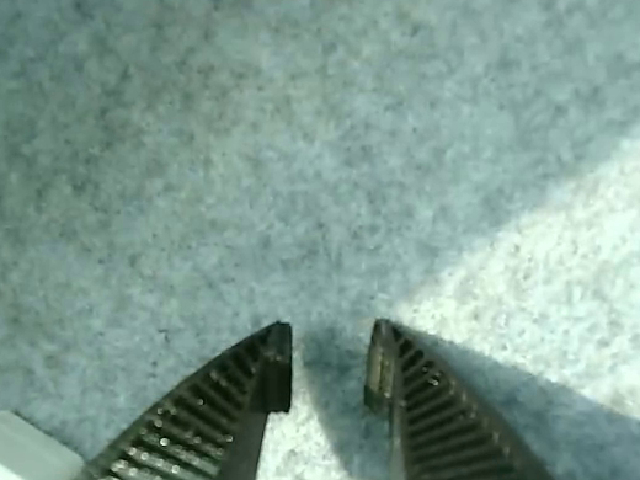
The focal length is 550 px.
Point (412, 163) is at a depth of 0.12 metres.
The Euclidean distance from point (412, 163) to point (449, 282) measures 0.03 metres.
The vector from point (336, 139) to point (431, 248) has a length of 0.03 metres.
